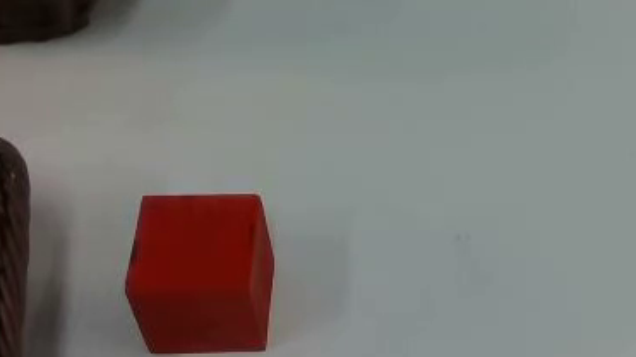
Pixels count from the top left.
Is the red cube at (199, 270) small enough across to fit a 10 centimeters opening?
Yes.
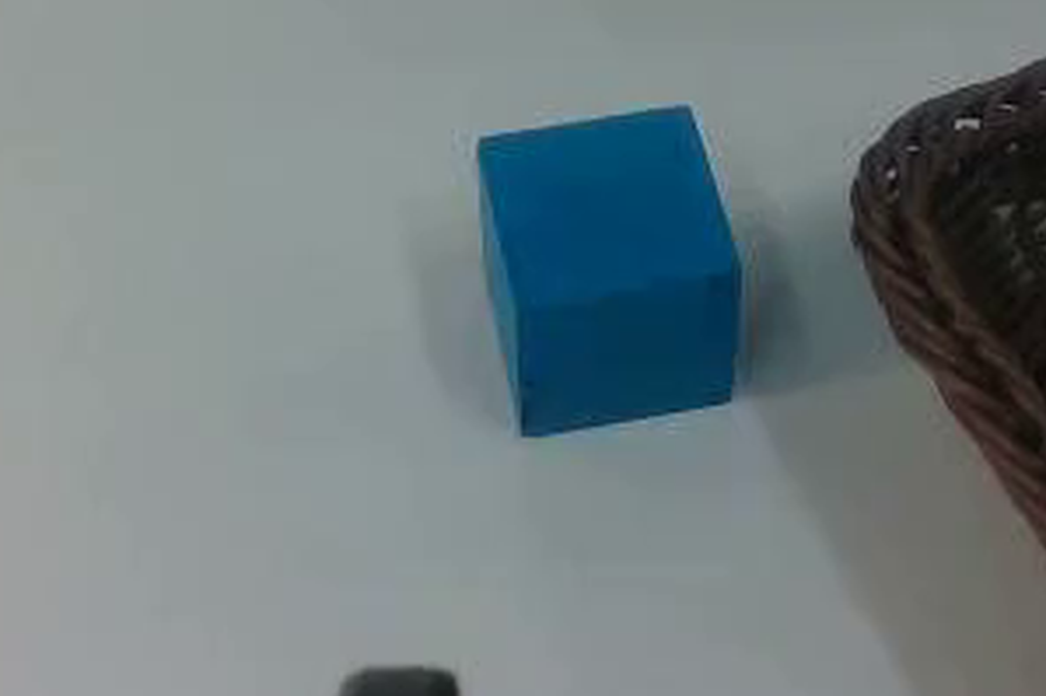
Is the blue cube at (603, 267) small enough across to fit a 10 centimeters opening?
Yes.
